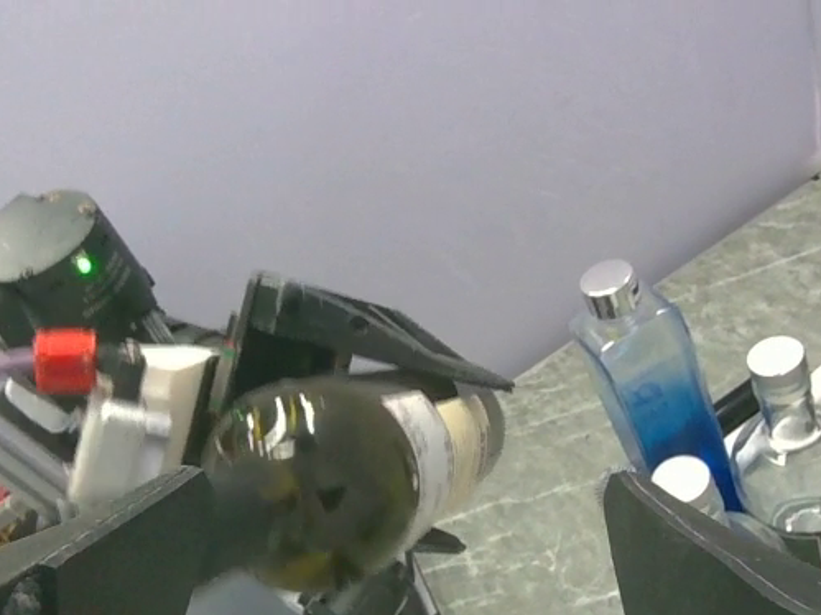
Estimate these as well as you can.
Operator: If air were blown at the silver cap at <609, 283> from the photo's middle outward, which way would the silver cap at <609, 283> be pushed, left or right?
Options: left | right
Robot: right
Operator: Compared with the right side of the image, does the left side show more or less of the silver cap at <609, 283>?
Options: more | less
Robot: less
